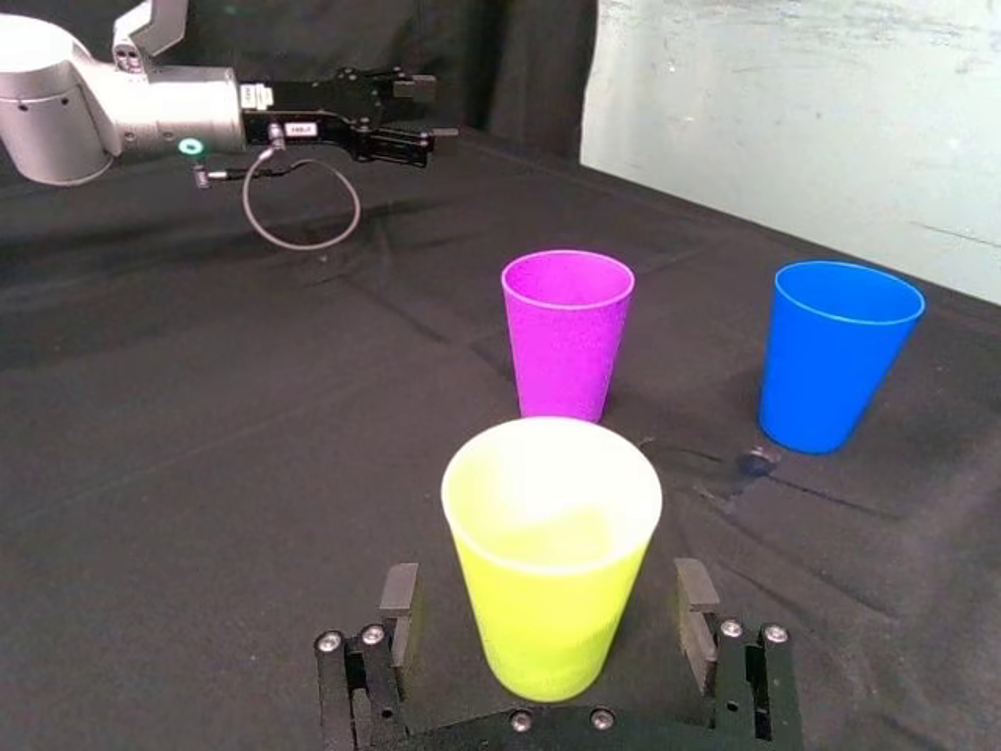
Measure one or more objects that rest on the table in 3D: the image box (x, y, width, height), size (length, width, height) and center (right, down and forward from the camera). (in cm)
yellow cup: [443, 418, 219, 284], [6.1, 5.9, 8.4], [1.5, 6.7, 20.1] cm

